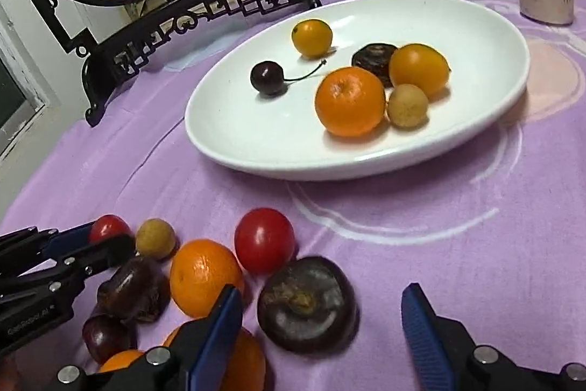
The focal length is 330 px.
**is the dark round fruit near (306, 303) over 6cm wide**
No.

